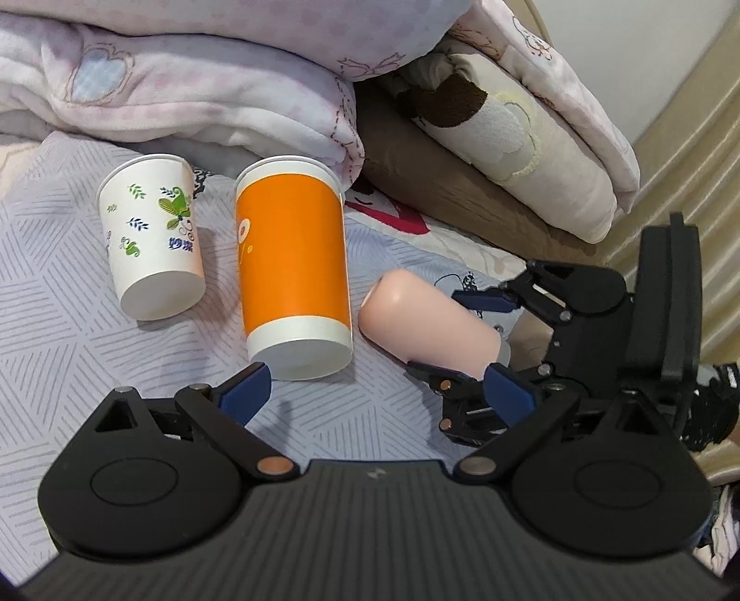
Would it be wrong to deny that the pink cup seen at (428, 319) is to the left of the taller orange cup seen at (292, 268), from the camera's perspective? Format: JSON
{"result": "no"}
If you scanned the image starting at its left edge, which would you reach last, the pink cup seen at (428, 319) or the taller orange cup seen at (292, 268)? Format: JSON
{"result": "the pink cup"}
